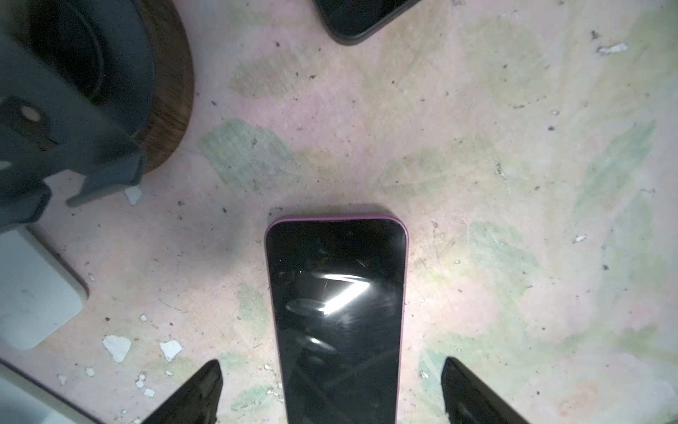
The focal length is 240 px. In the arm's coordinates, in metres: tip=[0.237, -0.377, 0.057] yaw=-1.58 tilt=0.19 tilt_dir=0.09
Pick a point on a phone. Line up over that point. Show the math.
Phone: pixel (336, 311)
Where the gripper would land: (332, 309)
Error right in the image ≈ 0.002 m
Error up in the image ≈ -0.001 m
Image right, in the arm's axes = (cos(yaw), sin(yaw)) = (cos(-1.58), sin(-1.58)) = (-0.009, -1.000)
Image up, in the arm's axes = (-sin(yaw), cos(yaw)) = (1.000, -0.009)
Move = error right × image right + error up × image up = 0.002 × (-0.009, -1.000) + (-0.001) × (1.000, -0.009) = (-0.001, -0.002) m
Target = tip + move = (0.237, -0.377) + (-0.001, -0.002) = (0.236, -0.379) m
Length of the move = √((-0.001)² + (-0.002)²) = 0.002 m
Lined up before the move (within 0.02 m)? 0.002 < 0.02, so yes
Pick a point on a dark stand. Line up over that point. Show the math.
Dark stand: pixel (110, 92)
Where the gripper would land: (332, 309)
Error right in the image ≈ -0.090 m
Error up in the image ≈ 0.098 m
Image right, in the arm's axes = (cos(yaw), sin(yaw)) = (cos(-1.58), sin(-1.58)) = (-0.009, -1.000)
Image up, in the arm's axes = (-sin(yaw), cos(yaw)) = (1.000, -0.009)
Move = error right × image right + error up × image up = -0.090 × (-0.009, -1.000) + 0.098 × (1.000, -0.009) = (0.099, 0.089) m
Target = tip + move = (0.237, -0.377) + (0.099, 0.089) = (0.336, -0.288) m
Length of the move = √(0.099² + 0.089²) = 0.133 m
Lined up before the move (within 0.02 m)? 0.133 ≥ 0.02, so no
